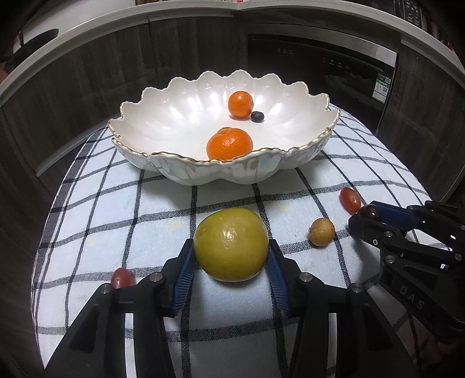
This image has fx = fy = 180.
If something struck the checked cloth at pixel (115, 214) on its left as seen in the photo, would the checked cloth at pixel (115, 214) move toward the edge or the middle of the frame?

the middle

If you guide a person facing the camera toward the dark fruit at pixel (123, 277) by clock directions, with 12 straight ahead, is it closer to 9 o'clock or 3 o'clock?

3 o'clock

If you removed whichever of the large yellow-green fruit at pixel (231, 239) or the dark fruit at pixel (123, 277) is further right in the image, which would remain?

the dark fruit

